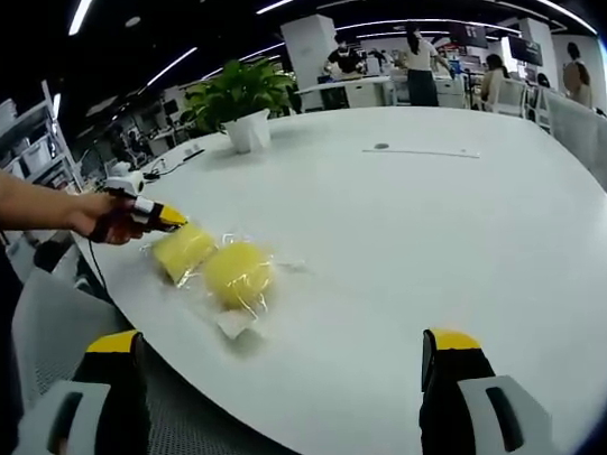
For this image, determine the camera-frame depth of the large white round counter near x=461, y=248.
Looks like 0.243 m.
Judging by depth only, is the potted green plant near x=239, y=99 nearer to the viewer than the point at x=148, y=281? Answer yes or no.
No.
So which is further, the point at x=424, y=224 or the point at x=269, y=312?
The point at x=424, y=224 is the more distant one.
